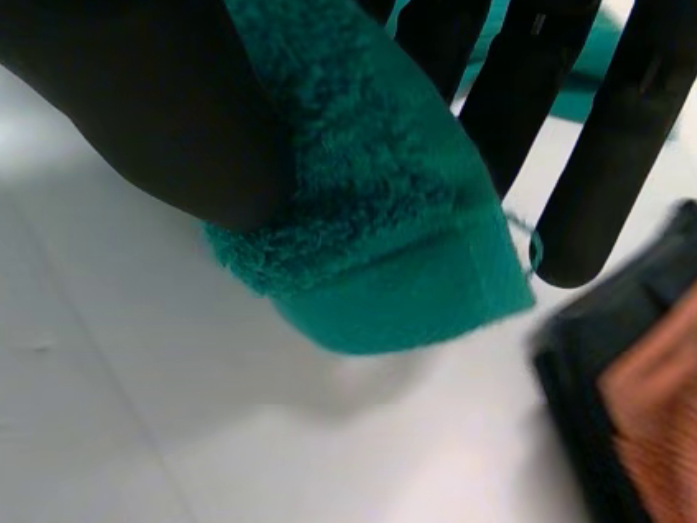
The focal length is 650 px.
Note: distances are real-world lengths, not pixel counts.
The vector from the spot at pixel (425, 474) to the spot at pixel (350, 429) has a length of 2.6 cm.
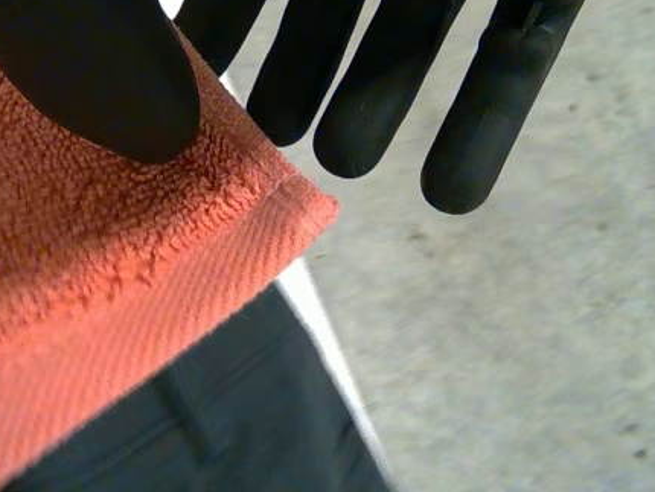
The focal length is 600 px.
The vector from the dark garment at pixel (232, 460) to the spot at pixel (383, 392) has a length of 39.3 cm.
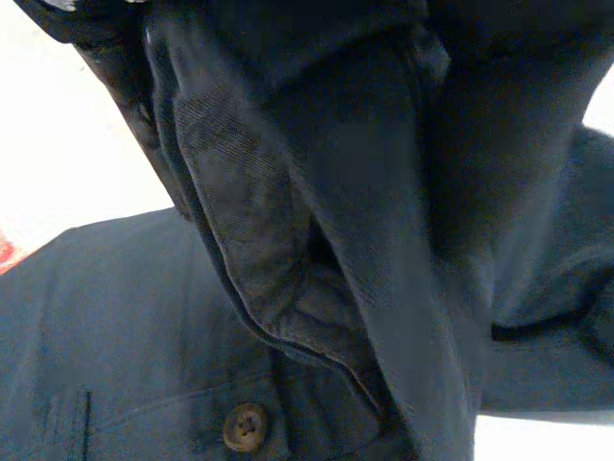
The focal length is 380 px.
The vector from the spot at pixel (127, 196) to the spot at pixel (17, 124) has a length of 17.4 cm.
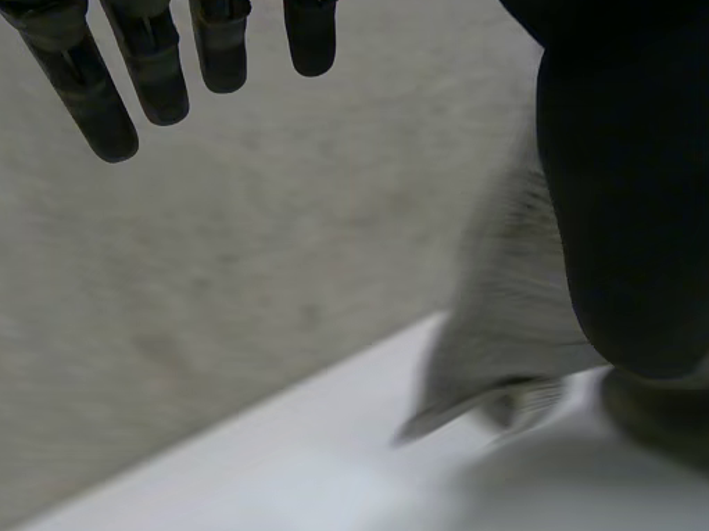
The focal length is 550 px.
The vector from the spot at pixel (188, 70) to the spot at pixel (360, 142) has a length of 23.6 cm.
